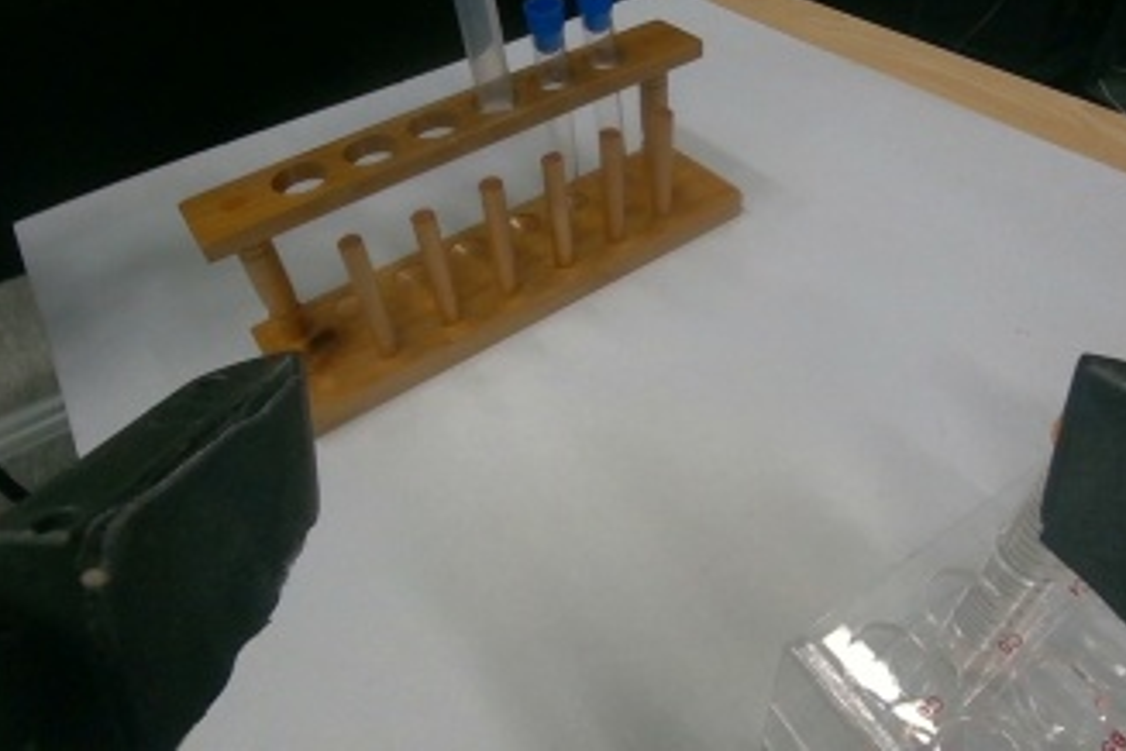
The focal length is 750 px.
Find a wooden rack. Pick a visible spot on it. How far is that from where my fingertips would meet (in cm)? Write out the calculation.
Where the fingertips would meet: at (660, 380), depth ~ 11.2 cm
Wooden rack: at (418, 311), depth ~ 33.7 cm
Forward = object depth - fingertip depth = 33.7 - 11.2 = 22.5 cm
Right of the fingertips ~ -9.1 cm
Down from the fingertips ~ -1.8 cm
Distance = sqrt(forward**2 + right**2 + down**2) = sqrt(22.5**2 + (-9.1)**2 + (-1.8)**2) = 24.3 cm
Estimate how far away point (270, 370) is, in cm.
8.1
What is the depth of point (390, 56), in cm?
113.2
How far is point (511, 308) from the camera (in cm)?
33.5
